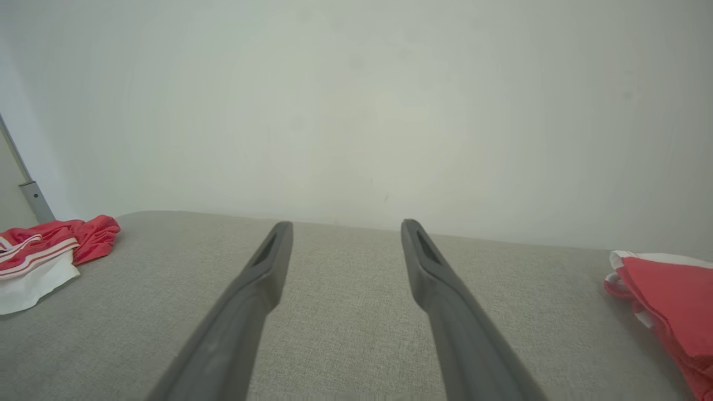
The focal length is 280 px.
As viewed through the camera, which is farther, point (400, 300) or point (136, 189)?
point (136, 189)

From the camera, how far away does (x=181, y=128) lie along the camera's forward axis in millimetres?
666

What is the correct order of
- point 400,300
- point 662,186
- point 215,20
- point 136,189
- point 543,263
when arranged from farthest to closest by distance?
point 136,189, point 215,20, point 662,186, point 543,263, point 400,300

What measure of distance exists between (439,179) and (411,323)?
0.348m

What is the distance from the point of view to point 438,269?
3.37 inches

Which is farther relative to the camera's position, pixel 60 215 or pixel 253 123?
pixel 60 215

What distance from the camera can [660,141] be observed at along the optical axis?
1.350ft

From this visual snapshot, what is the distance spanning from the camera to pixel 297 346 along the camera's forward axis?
24.4 cm

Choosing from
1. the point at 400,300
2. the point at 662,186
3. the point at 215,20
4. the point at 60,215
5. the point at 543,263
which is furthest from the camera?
the point at 60,215

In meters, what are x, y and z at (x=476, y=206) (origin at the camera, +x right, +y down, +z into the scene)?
(0.235, -0.029, 0.537)

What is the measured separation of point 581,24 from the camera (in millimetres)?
389

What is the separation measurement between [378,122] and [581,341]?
0.448 meters

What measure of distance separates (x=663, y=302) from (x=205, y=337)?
34.2 cm

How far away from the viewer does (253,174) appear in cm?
65.8

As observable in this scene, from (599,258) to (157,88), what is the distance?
942 millimetres

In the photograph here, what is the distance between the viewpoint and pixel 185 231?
1.537 feet

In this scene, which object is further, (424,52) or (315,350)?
(424,52)

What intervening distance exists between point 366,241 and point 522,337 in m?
0.234

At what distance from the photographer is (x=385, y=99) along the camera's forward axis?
508 millimetres

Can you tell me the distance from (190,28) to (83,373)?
65.2 centimetres

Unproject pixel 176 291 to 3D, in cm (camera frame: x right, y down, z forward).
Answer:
(-21.3, 8.3, 31.6)

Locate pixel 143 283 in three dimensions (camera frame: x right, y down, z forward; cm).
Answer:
(-26.7, 7.8, 33.2)

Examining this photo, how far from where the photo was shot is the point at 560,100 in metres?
0.432
